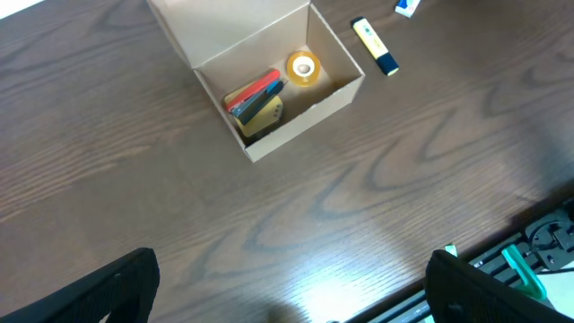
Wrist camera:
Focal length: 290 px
**gripper needs to avoid the yellow tape roll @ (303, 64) — move left or right?**
Left

**Is the lid found to the left or right of the yellow tape roll in this wrist-cam image?**
Left

